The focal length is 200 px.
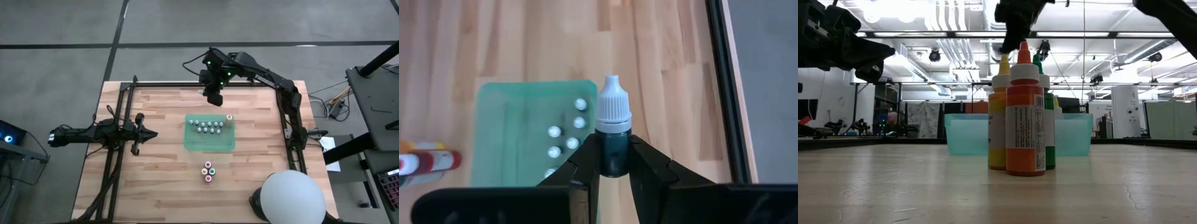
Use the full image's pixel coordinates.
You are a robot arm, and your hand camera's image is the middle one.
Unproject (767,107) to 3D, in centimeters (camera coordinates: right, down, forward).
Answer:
(99.5, -2.0, 117.1)

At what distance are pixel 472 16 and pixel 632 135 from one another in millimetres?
460

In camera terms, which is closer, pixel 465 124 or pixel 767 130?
pixel 465 124

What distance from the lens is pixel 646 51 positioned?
1.231 feet

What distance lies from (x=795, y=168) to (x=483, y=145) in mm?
1516

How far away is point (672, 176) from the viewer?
64mm

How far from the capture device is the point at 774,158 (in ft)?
3.675

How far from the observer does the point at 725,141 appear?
0.338 meters

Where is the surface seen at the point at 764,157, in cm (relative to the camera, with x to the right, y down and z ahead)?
(94.1, 26.1, 112.4)

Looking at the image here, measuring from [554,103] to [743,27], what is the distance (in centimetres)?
143.6

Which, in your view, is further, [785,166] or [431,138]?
[785,166]

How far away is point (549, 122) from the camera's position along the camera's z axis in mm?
362

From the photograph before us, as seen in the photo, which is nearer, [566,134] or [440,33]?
[566,134]

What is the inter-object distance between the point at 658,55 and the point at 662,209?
350mm

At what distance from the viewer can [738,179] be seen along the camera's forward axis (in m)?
0.316

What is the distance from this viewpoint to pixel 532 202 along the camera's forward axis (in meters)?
0.034

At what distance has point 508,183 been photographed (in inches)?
13.66

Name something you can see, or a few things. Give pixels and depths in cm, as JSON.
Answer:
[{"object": "white-capped dark bottle", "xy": [613, 134], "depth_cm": 9.0}]
